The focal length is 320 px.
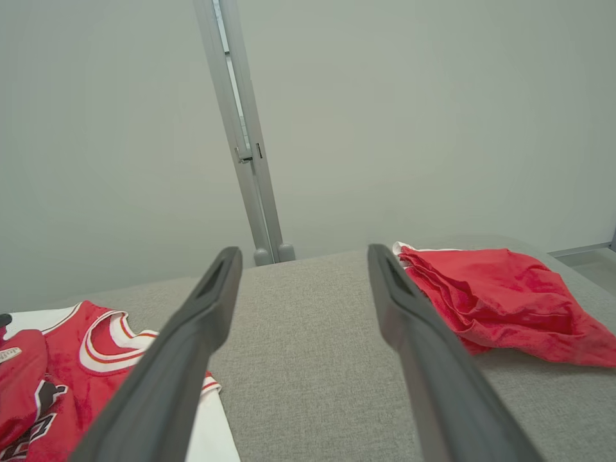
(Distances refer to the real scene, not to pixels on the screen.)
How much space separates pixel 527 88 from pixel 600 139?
0.260m

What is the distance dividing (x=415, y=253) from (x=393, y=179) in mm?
458

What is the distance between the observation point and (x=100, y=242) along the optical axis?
763 mm

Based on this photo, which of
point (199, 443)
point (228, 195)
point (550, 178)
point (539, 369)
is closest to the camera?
point (199, 443)

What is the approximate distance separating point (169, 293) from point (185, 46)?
0.488 meters

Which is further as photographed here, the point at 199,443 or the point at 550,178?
the point at 550,178

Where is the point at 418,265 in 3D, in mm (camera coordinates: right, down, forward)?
(116, 37, 341)

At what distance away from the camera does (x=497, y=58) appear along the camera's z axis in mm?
687

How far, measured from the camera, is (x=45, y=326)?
40.2 cm

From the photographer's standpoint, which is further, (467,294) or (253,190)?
(253,190)

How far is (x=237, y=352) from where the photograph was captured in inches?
12.86

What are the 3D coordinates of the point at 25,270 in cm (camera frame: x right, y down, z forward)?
(-74.2, 10.4, 77.2)

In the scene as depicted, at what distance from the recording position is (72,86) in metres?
0.614

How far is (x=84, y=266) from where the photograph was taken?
0.787 meters

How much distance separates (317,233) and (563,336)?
1.976ft

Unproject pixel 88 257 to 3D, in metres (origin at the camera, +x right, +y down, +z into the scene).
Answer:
(-0.568, 0.069, 0.777)

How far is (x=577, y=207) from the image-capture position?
86.9cm

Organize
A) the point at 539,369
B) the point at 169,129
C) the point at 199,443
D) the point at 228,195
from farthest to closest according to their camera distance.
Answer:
1. the point at 228,195
2. the point at 169,129
3. the point at 539,369
4. the point at 199,443

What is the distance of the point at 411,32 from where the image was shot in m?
0.649

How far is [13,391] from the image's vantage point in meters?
0.256

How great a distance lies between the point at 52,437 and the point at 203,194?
564mm

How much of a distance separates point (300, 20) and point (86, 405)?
2.304ft

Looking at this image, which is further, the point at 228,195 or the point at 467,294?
the point at 228,195
